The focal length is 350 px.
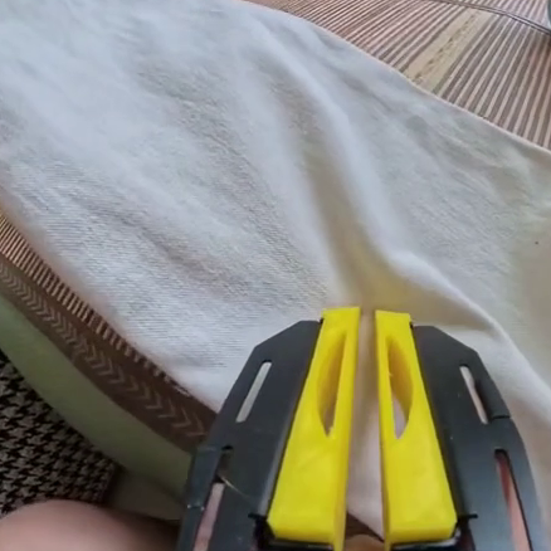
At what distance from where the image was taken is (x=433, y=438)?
0.07 m

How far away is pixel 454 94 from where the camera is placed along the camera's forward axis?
30.5 centimetres

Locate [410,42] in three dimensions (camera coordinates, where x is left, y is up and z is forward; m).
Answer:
(-0.148, 0.299, 0.372)

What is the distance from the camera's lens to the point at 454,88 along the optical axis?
31.0 cm

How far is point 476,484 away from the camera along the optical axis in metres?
0.05

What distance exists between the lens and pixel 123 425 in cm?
25.7

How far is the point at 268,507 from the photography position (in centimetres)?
6.0

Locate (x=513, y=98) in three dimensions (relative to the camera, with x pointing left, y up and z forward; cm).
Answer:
(-23.5, 19.9, 29.2)

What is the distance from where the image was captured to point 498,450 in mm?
59

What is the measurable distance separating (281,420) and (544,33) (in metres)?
0.63

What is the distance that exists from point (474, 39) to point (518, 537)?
0.52 meters

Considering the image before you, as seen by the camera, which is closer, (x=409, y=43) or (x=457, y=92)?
(x=457, y=92)

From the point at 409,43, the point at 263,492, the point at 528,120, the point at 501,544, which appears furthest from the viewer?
the point at 409,43

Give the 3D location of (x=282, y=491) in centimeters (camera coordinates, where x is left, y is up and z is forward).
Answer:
(0.1, -4.3, 6.3)

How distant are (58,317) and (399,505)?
13.61 inches

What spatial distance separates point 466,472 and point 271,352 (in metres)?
0.06

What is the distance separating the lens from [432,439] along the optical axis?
2.59 inches

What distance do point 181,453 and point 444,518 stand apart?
0.725 feet

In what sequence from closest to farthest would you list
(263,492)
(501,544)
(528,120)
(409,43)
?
1. (501,544)
2. (263,492)
3. (528,120)
4. (409,43)

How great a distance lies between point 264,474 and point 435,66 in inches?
16.73

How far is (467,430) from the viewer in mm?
65

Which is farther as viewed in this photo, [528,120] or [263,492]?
[528,120]

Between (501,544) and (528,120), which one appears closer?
(501,544)
